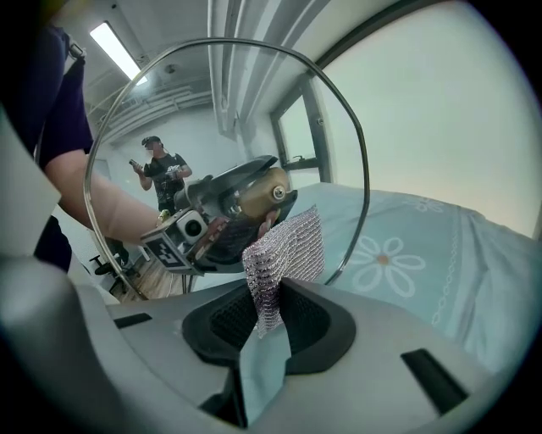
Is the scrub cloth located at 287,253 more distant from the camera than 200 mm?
Nope
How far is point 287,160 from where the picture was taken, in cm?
About 191.6 cm
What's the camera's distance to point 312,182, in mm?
About 1492 mm
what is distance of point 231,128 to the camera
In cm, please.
About 229.5 cm
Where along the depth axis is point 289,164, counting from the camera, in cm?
About 183.3 cm
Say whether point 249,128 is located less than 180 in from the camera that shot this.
Yep
